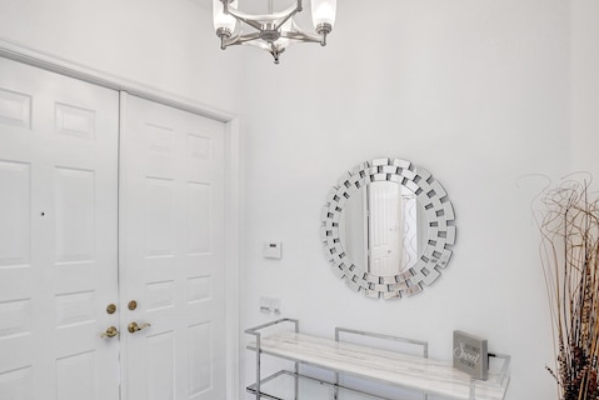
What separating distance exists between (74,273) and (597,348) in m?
2.43

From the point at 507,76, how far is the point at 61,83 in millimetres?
2253

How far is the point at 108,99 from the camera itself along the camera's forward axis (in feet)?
7.14

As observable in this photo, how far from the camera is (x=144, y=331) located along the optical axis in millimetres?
2262

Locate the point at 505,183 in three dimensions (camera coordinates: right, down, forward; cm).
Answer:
(102, -8, 199)

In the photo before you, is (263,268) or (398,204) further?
(263,268)

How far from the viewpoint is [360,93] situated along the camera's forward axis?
97.2 inches

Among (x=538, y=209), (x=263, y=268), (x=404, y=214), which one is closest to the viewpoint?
(x=538, y=209)

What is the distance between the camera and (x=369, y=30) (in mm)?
2473

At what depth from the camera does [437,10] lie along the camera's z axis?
226cm

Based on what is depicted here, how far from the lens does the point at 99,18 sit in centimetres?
210

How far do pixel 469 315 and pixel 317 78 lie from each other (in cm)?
172

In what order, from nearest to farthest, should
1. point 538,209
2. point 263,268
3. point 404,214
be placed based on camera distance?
point 538,209, point 404,214, point 263,268

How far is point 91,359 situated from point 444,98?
239 cm

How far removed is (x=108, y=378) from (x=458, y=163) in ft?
7.43

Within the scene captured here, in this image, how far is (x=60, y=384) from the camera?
1.87m

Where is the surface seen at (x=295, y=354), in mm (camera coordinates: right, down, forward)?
(-24, 874, 2136)

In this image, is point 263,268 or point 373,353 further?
point 263,268

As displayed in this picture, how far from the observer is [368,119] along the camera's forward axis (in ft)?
7.97

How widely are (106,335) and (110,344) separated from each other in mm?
80

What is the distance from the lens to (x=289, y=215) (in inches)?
107

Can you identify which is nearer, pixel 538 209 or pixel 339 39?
pixel 538 209

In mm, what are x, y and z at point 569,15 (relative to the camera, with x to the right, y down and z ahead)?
(1218, -829, 1897)
